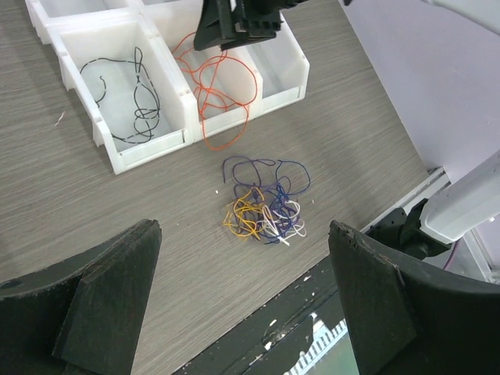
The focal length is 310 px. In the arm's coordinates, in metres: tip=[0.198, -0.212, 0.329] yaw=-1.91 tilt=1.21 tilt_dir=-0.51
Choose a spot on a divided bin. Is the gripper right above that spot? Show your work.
Divided bin: pixel (144, 119)
Going straight down, the gripper lands at: (149, 263)
Gap right in the picture ≈ -0.028 m
Gap up in the picture ≈ 0.210 m
Picture right, in the arm's axes = (cos(yaw), sin(yaw)) = (cos(-1.91), sin(-1.91)) = (-0.333, -0.943)
Picture up, in the arm's axes = (-sin(yaw), cos(yaw)) = (0.943, -0.333)
Move = gap right * picture right + gap up * picture up = -0.028 * (-0.333, -0.943) + 0.210 * (0.943, -0.333) = (0.207, -0.044) m
New position = tip + move = (0.198, -0.212) + (0.207, -0.044) = (0.405, -0.256) m
Length of the move = sqrt(0.207^2 + (-0.044)^2) = 0.212 m
Lined up (within 0.02 m)? 0.212 >= 0.02, so no
